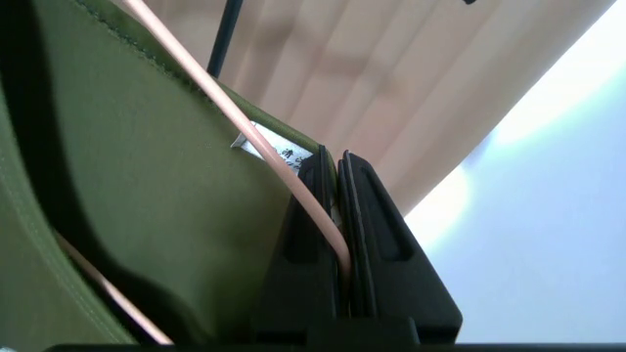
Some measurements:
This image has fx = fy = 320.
Point <358, 122> is it farther from camera than point <182, 29>? Yes or no?
yes
Point <310, 115> is it farther from camera than point <294, 57>? Yes or no?
yes
Distance of point <278, 83> from the lens?
Seen from the camera, point <278, 83> lies at a depth of 33.0 inches.
I want to know how far point <278, 83> is from point <294, 57>.
The real-world distance between point <278, 83> and point <294, 57> is approximately 3.2 inches.
How far off is point <347, 44> from whoever took this picture?
The distance between the lens and point <347, 44> is 31.3 inches.
